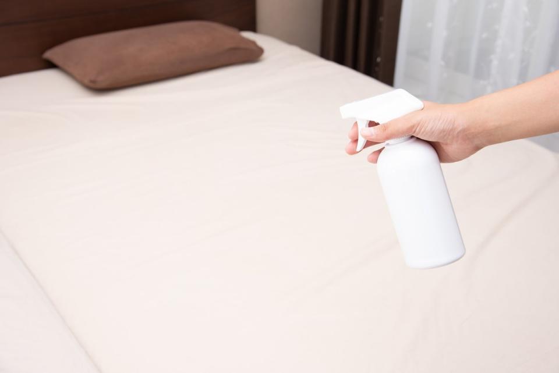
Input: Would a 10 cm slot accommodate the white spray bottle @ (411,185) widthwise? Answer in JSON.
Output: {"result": true}
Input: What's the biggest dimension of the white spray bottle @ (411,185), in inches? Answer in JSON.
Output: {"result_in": 9.2}
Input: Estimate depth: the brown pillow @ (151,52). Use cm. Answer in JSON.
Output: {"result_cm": 213.1}
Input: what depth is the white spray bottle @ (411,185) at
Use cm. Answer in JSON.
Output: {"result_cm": 113.4}
